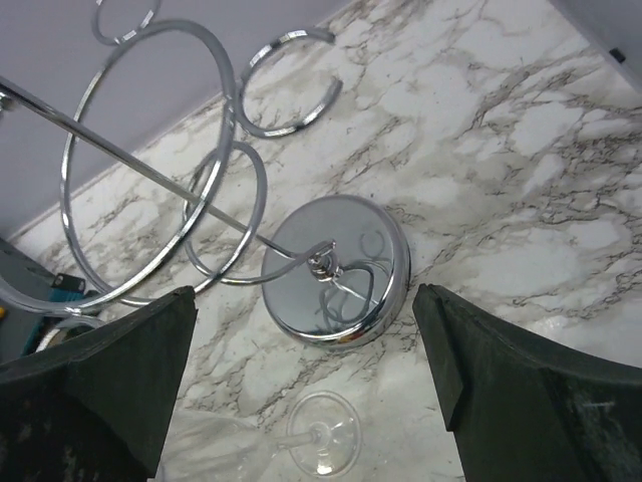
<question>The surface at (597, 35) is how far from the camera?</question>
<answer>34.9 cm</answer>
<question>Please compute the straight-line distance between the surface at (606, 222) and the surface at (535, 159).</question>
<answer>7.5 cm</answer>
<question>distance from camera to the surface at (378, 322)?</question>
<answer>32.9 cm</answer>
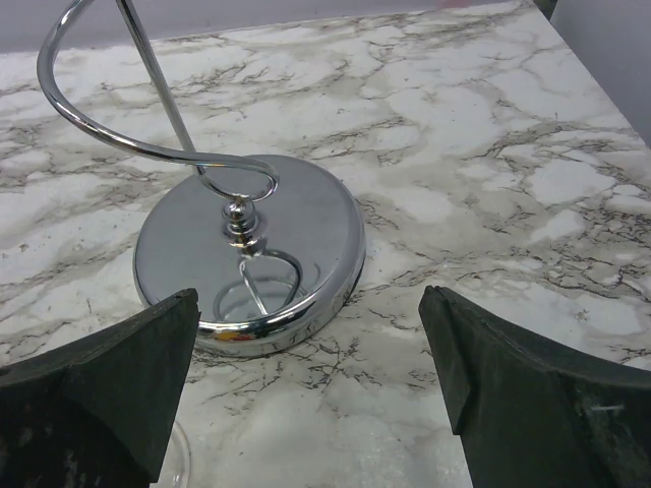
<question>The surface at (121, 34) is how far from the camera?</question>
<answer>45.7 cm</answer>
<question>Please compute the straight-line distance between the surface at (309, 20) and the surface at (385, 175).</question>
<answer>26.1 cm</answer>
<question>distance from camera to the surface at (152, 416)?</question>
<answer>11.2 cm</answer>
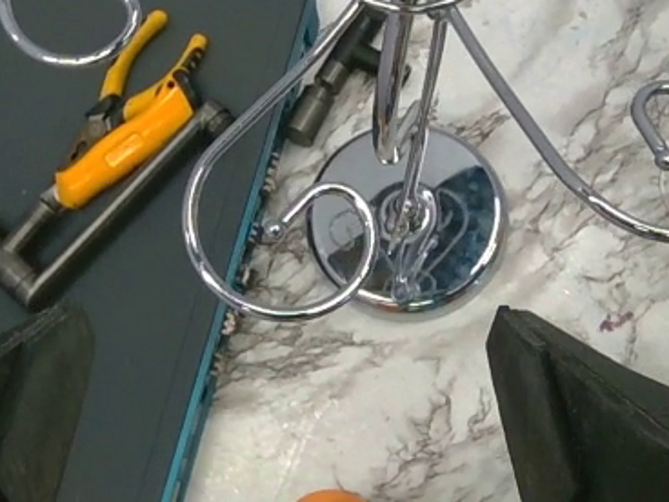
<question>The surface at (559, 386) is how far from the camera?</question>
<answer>11.4 cm</answer>
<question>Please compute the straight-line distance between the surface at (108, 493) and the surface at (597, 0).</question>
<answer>51.2 cm</answer>
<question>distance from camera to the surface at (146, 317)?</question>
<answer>48.8 cm</answer>
